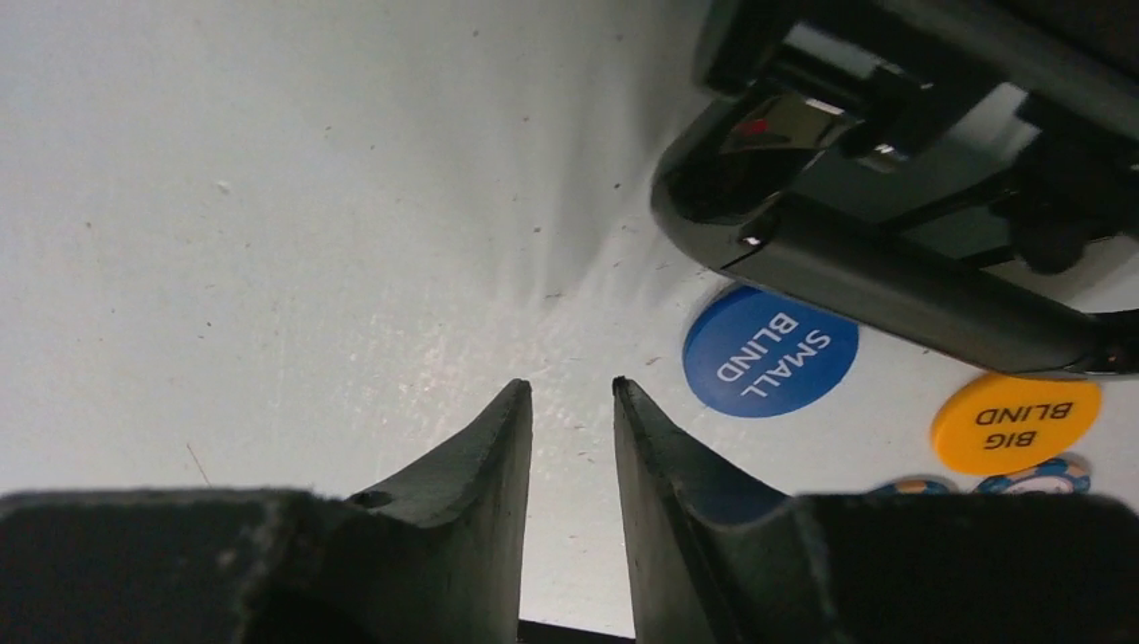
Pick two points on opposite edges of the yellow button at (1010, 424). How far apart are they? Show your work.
True size ≈ 5.1 cm
Opposite edges: (934, 424), (1091, 424)
Size in pixels = 1091 − 934 = 157 px
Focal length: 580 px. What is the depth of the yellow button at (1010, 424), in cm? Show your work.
Distance = focal length × true size / size in pixels = 580 × 5.1 / 157 = 18.8 cm
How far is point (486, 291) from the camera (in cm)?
15.2
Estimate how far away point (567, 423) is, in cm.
18.3
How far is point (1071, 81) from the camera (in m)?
0.07
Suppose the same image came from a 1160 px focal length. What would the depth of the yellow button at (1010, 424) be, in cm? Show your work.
Distance = focal length × true size / size in pixels = 1160 × 5.1 / 157 = 37.7 cm
